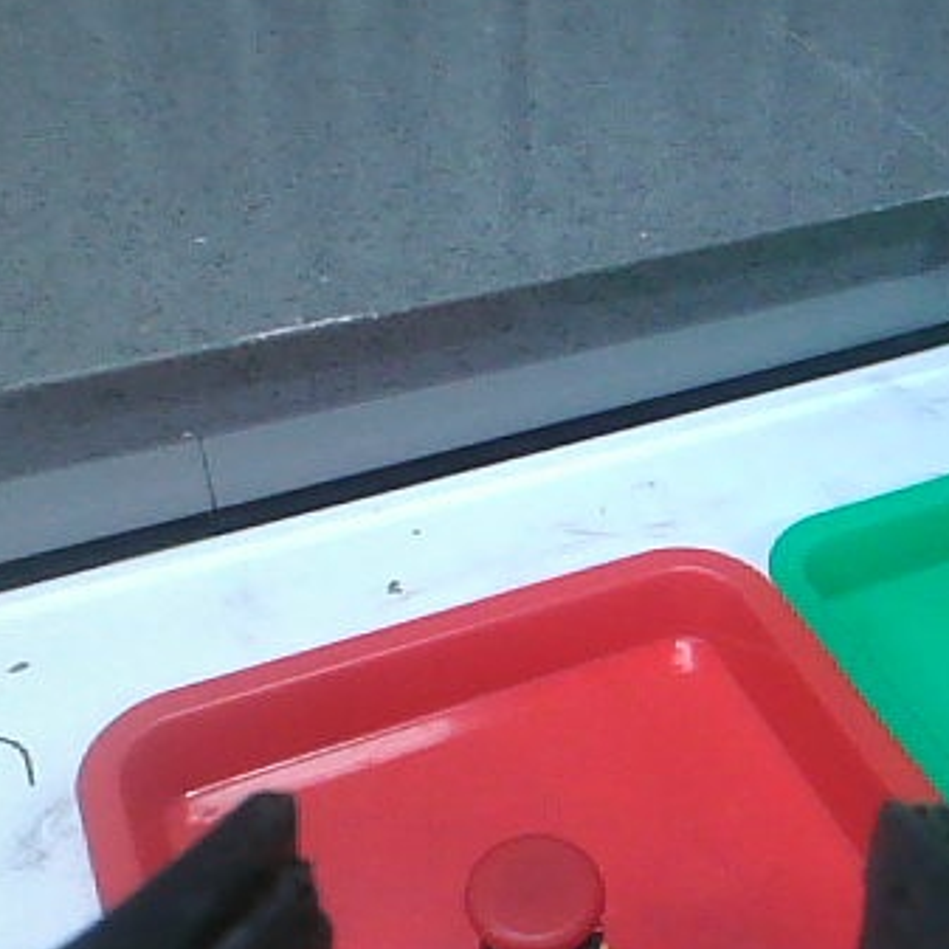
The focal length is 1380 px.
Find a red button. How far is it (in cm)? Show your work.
Position in the image: (536, 885)
Opposite edges: (486, 945), (580, 851)
Size in pixels = √((580 - 486)² + (945 - 851)²) = 133 px
Actual size ≈ 3.6 cm
Depth = focal length · actual size / size in pixels = 1380 · 3.6 / 133 = 37.4 cm
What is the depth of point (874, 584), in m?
0.580
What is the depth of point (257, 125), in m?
0.674
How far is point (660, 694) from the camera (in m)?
0.532
